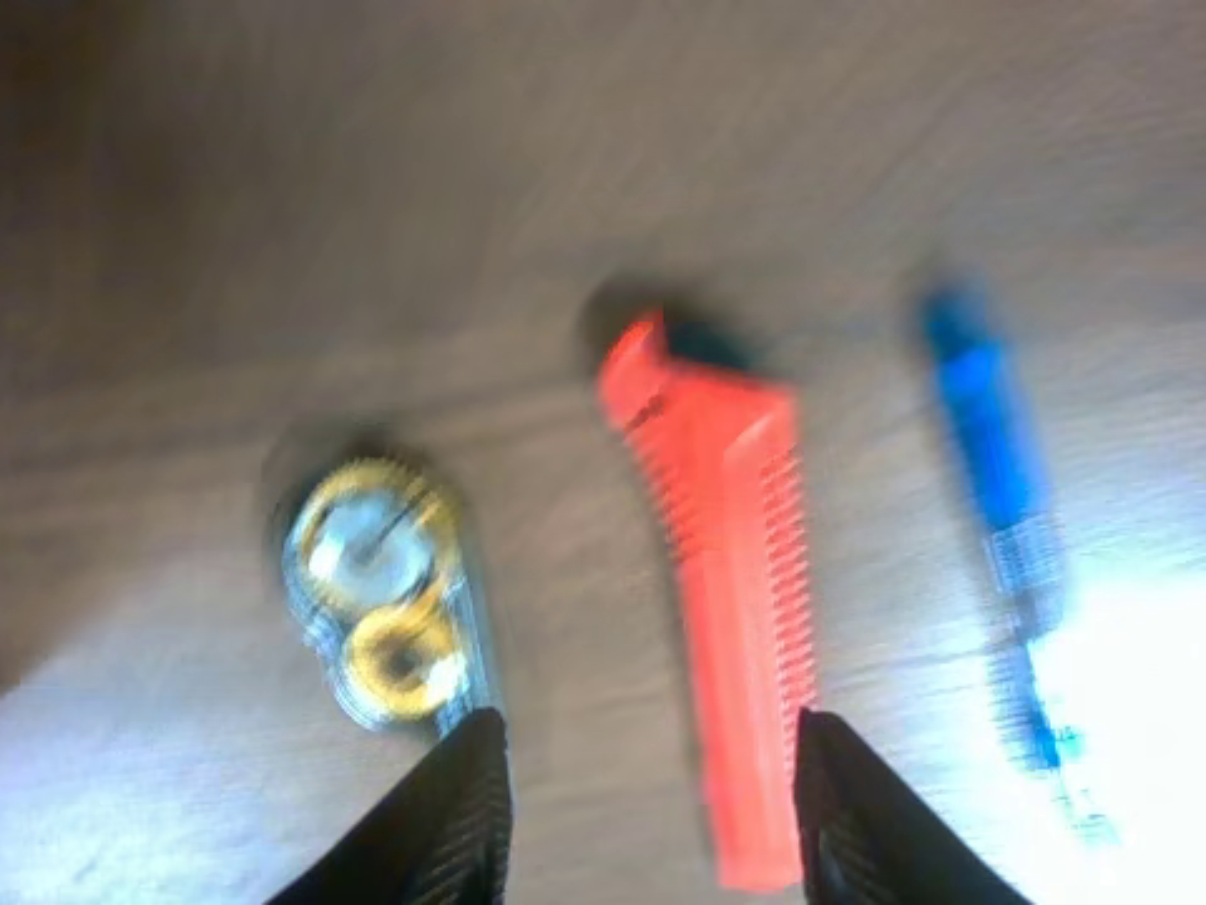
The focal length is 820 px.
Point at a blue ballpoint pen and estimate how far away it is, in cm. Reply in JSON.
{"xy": [978, 398], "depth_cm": 18.8}
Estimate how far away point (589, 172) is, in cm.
18.7
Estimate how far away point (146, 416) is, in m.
0.20
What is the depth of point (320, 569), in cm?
20.0
